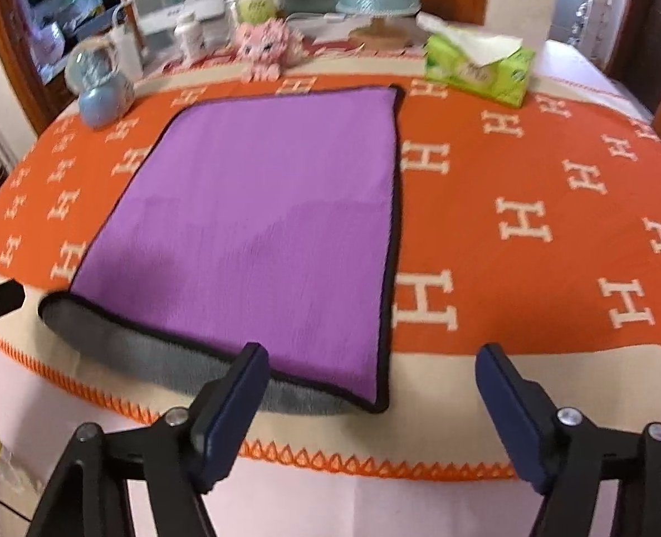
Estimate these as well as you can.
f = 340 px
Depth-wise, point (x=203, y=277) or point (x=445, y=460): which comes first? Point (x=445, y=460).
In this photo, does point (x=490, y=236) lie less than 0.32 meters from the point the shot was taken from? Yes.
Distance from point (x=204, y=259) to point (x=654, y=279)? (in meters) ~0.384 meters.
If I'm looking through this camera, how far away is point (x=204, y=259)? (in meters) ~0.256 meters.
